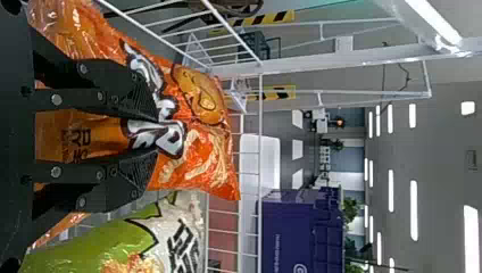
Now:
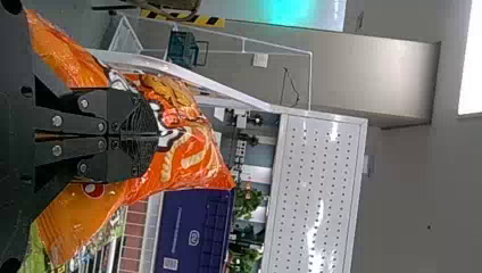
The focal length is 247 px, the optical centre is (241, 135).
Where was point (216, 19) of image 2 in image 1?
[284, 13]
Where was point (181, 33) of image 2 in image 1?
[249, 35]
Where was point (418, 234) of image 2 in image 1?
out of view
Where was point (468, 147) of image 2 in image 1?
out of view
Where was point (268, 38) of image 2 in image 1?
[350, 16]
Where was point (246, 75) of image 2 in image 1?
hidden
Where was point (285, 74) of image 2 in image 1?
hidden
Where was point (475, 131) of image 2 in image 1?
out of view
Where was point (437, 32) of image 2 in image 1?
out of view
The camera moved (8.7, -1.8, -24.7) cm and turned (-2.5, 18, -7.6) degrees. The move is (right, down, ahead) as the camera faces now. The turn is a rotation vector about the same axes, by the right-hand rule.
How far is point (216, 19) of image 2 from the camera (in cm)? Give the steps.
Same point in image 1: (284, 13)
Lens distortion: small
Without the rotation = (284, 13) rotated by (2.5, -18, 7.6) degrees = (223, 3)
Parallax in y = 3 - 19 = -16 px
Pixels from centre = 3 - 135 = -132 px
Depth = (focal length × move down - pixels from centre × move ahead) / parallax = (247 × (-1.8) - (-132) × (-24.7)) / (-16) = (-444.6 - 3260.4) / (-16) = -3705 / (-16) = 231.6 cm
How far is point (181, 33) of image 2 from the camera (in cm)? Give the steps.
Same point in image 1: (249, 35)
Lens distortion: small
Without the rotation = (249, 35) rotated by (2.5, -18, 7.6) degrees = (184, 15)
Parallax in y = 15 - 33 = -18 px
Pixels from centre = 15 - 135 = -120 px
Depth = (focal length × move down - pixels from centre × move ahead) / parallax = (247 × (-1.8) - (-120) × (-24.7)) / (-18) = (-444.6 - 2964) / (-18) = -3408.6 / (-18) = 189.4 cm
